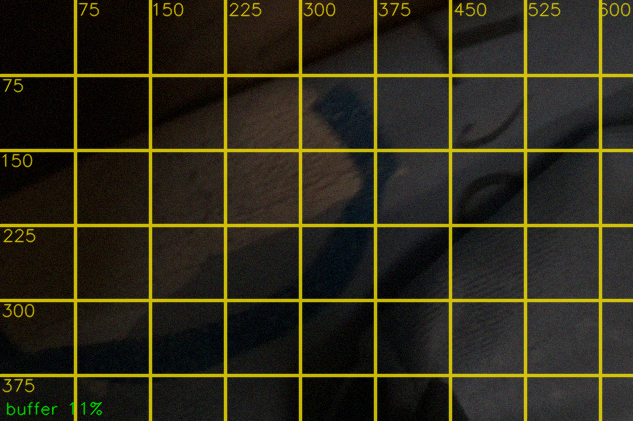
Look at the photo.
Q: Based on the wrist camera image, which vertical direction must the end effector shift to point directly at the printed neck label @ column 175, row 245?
up
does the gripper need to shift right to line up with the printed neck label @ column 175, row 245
nope
